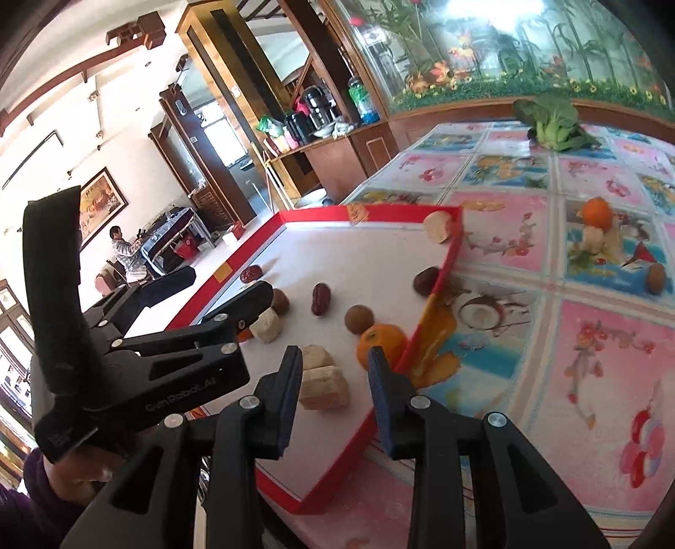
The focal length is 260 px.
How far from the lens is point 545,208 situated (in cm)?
19.4

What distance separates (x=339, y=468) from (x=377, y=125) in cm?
153.9

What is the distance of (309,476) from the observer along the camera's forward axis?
11.9 cm

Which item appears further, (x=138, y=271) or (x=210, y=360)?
(x=138, y=271)

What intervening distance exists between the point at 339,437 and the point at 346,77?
175.5 centimetres

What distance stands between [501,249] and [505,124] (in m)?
0.467

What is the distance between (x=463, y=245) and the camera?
0.215 m

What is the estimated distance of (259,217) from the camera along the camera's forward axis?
11.299 feet

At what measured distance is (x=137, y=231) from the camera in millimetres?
3532

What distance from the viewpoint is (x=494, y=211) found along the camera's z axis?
0.753 feet

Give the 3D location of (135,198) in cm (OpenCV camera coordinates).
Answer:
(-351.3, -152.8, 339.1)

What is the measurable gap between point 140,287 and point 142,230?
4.597 m

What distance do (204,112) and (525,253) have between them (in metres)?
5.421

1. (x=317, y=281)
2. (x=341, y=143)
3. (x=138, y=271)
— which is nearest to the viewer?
(x=317, y=281)

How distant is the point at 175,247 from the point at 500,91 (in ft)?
14.064

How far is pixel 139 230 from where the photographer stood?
3341mm

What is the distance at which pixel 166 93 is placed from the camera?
2226mm

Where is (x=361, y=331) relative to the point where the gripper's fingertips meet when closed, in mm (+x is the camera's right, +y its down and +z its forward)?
(17, -5, 47)

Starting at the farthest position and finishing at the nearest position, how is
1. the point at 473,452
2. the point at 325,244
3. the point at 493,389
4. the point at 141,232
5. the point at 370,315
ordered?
the point at 141,232 → the point at 325,244 → the point at 370,315 → the point at 493,389 → the point at 473,452

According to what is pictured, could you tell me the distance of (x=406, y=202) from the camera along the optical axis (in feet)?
1.054

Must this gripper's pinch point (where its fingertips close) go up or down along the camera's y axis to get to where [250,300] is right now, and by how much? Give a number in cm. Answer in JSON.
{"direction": "up", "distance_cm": 2.8}

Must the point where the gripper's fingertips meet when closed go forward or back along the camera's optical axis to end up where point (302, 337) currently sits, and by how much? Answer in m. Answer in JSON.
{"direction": "forward", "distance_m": 0.075}

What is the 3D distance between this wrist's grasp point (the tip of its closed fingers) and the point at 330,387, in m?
0.025

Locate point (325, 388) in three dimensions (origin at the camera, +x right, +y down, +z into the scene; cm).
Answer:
(-0.5, 5.9, 14.1)

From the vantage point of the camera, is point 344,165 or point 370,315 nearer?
point 370,315

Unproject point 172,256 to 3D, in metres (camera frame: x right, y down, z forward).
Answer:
(-2.510, -0.442, 3.456)
